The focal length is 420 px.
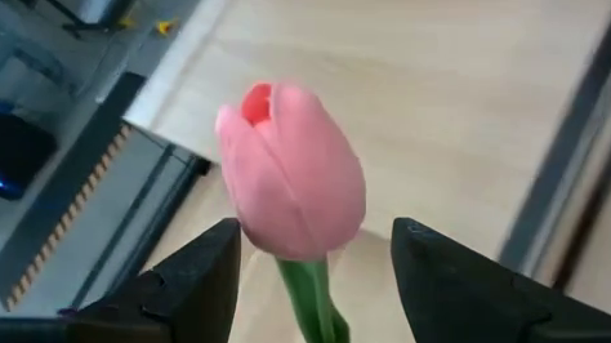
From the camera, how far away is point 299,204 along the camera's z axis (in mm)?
102

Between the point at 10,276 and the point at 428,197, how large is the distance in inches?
100.15

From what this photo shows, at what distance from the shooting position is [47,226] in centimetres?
214.8

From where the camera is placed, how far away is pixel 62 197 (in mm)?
2204

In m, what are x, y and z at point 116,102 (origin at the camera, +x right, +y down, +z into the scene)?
(-1.135, -0.414, 2.397)

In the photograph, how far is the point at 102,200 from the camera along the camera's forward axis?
2030 millimetres

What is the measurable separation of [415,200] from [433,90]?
3.04 inches

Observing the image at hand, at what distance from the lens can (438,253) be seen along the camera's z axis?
85mm

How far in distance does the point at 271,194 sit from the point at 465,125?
19.1 cm

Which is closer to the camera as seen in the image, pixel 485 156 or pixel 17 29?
pixel 485 156

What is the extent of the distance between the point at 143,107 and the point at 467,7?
32.0cm

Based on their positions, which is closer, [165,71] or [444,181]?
[444,181]

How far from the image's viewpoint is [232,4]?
0.437m

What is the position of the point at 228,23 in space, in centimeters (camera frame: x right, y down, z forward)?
(-8.0, -15.3, 42.5)

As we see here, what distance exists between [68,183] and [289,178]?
2522mm

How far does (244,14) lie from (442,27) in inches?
8.17

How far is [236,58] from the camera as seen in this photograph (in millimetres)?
392

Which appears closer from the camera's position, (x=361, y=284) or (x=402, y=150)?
(x=402, y=150)

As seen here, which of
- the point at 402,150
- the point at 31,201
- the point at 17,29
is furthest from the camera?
the point at 17,29

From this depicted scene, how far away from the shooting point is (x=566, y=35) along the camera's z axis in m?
0.254

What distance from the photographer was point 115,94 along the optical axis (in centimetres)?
244.5

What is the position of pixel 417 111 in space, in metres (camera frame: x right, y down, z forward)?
(0.071, -0.039, 0.277)

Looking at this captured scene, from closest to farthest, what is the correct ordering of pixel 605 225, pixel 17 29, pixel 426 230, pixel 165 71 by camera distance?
pixel 426 230
pixel 605 225
pixel 165 71
pixel 17 29
